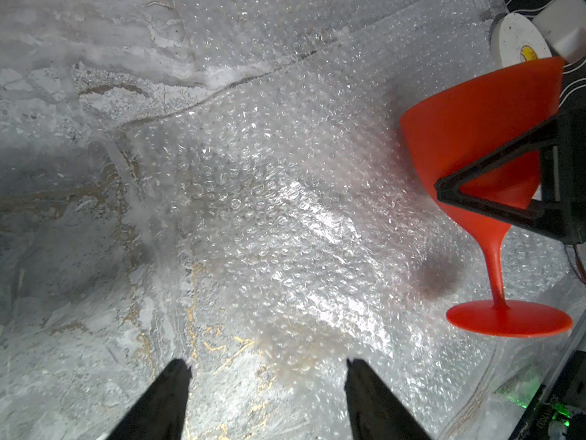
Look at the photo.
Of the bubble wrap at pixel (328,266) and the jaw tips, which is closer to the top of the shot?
the bubble wrap at pixel (328,266)

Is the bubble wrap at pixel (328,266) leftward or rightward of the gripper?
right

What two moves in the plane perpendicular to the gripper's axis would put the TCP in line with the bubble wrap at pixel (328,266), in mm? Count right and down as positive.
44, 41

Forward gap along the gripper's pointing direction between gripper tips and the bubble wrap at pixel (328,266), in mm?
121

